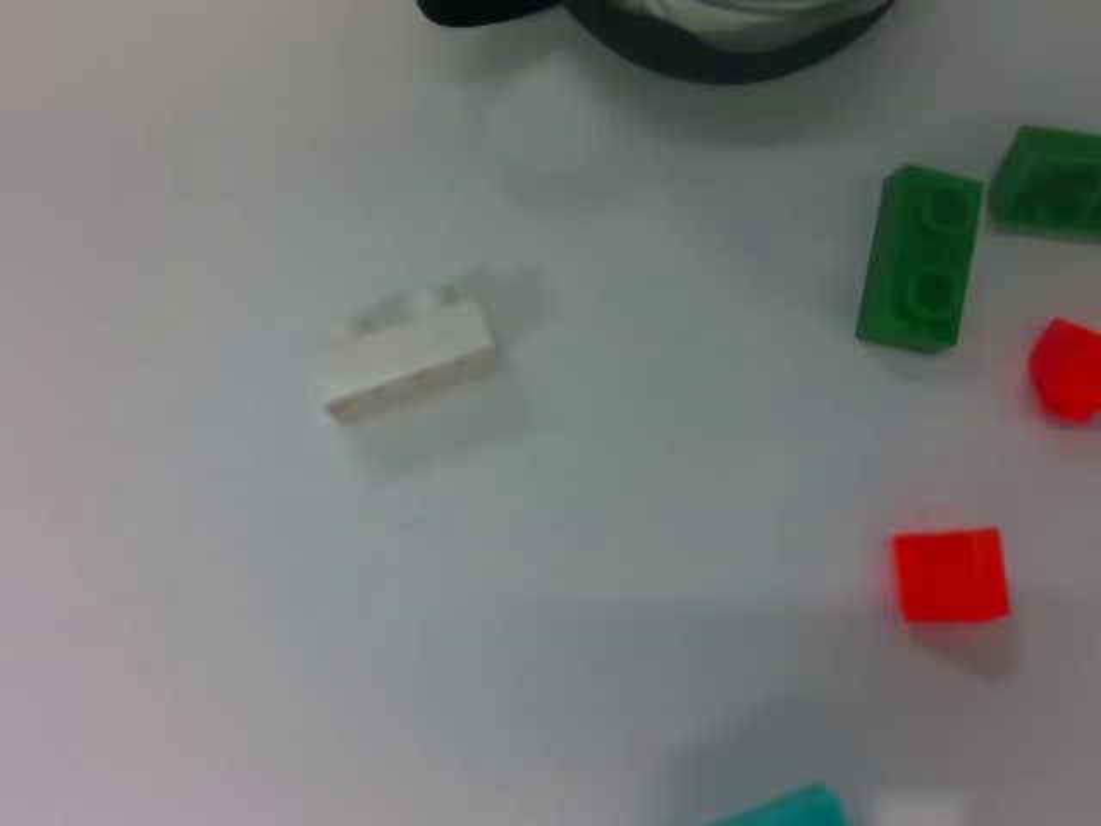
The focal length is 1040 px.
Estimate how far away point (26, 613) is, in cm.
18.3
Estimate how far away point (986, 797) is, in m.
0.194
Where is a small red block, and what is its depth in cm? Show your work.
Position in the image: (952, 575)
Opposite edges: (893, 582), (1005, 573)
Size in the image = sqrt((1005 - 893)^2 + (582 - 573)^2) = 112 px
True size ≈ 2.0 cm
Depth = focal length * true size / size in the image = 1040 * 2.0 / 112 = 18.6 cm
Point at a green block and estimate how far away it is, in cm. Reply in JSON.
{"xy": [922, 257], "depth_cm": 19.7}
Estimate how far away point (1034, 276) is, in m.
0.204
